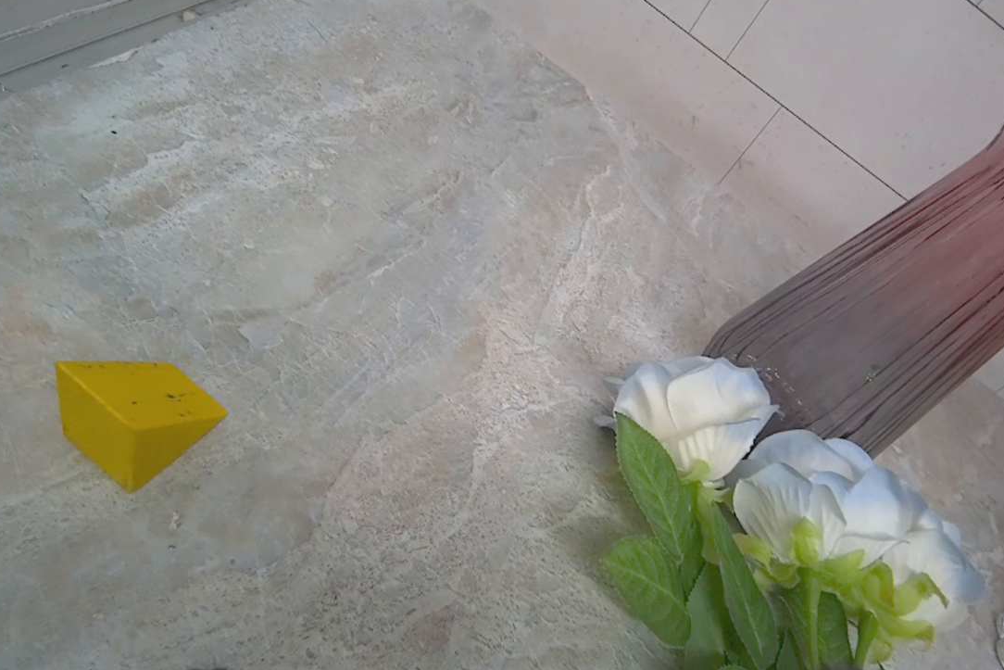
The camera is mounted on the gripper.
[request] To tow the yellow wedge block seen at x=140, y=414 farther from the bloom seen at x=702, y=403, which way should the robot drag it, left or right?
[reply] left
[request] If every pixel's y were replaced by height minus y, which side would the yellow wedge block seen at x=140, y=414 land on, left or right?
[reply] left
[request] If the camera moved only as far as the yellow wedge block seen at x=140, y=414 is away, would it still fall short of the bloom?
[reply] yes
